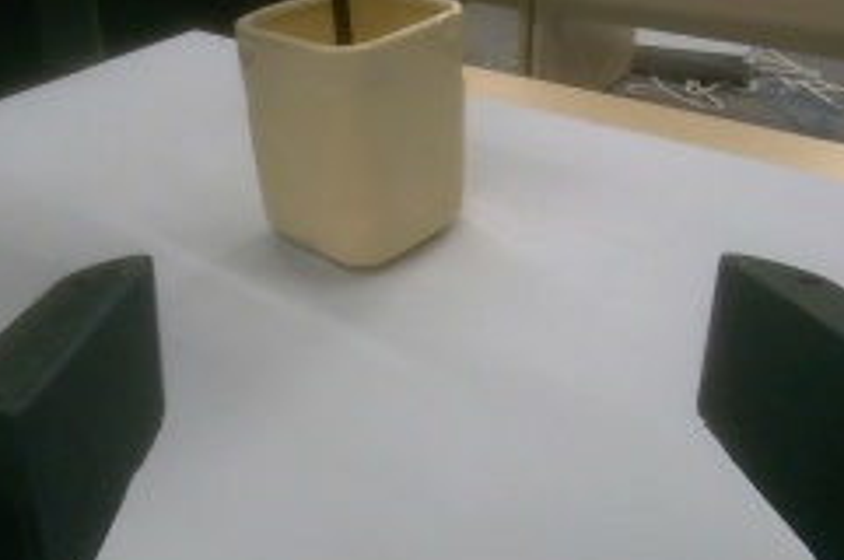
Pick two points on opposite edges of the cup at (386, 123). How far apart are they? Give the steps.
Real span ≈ 9.6 cm
Opposite edges: (253, 129), (463, 120)
Apparent span = √((463 − 253)² + (129 − 120)²) = 210 px
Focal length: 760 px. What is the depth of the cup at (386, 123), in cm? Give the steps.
Distance = focal length × real span / apparent span = 760 × 9.6 / 210 = 34.7 cm
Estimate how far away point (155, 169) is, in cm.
46.4
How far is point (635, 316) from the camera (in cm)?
31.9
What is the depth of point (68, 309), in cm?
8.1
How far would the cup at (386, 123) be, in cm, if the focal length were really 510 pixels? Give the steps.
Distance = focal length × real span / apparent span = 510 × 9.6 / 210 = 23.3 cm
